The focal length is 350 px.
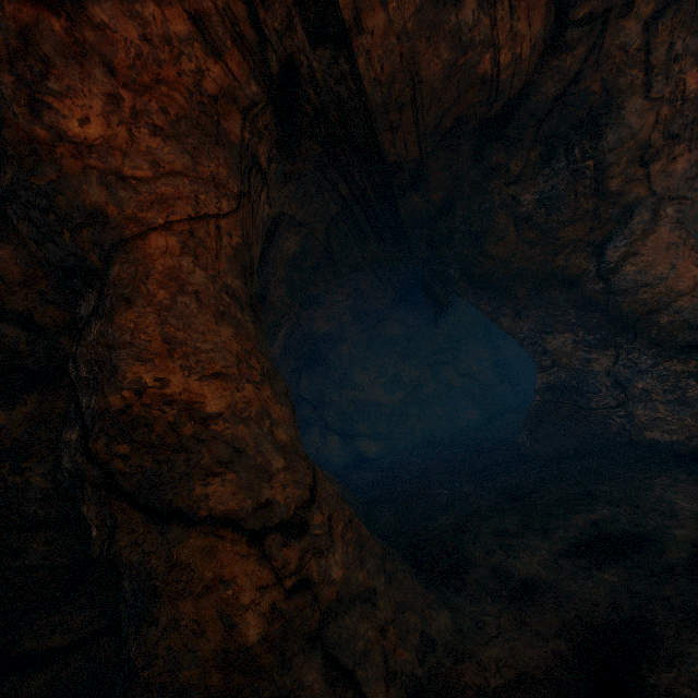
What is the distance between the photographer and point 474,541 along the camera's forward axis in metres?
3.40

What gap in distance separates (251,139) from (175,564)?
3400 mm

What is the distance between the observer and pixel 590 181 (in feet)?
14.2

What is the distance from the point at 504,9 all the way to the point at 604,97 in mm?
1755

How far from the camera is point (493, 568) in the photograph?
3016 millimetres

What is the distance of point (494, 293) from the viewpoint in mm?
7070

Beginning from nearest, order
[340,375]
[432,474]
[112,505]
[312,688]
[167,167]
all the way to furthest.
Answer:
1. [312,688]
2. [112,505]
3. [167,167]
4. [432,474]
5. [340,375]

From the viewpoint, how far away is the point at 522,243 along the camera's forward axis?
5.39m

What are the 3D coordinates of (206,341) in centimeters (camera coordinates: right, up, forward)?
(-102, 5, 250)

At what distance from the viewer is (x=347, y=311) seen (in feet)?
33.1

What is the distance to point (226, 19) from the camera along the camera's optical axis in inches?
102

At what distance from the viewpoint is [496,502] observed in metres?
4.64

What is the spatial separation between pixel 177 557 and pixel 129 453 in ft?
2.48

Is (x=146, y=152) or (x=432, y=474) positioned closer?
(x=146, y=152)

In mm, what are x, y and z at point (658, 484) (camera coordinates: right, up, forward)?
(3296, -1448, 3721)

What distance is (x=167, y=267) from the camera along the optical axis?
2537 millimetres

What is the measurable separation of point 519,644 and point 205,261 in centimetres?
349

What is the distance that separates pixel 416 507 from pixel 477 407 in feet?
24.6

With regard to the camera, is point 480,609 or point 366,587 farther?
point 480,609

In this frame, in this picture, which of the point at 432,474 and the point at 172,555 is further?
the point at 432,474

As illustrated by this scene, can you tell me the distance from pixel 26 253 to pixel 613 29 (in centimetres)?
597

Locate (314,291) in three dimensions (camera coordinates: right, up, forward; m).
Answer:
(-0.75, 1.26, 7.65)

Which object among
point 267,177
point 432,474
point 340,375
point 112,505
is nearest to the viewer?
point 112,505
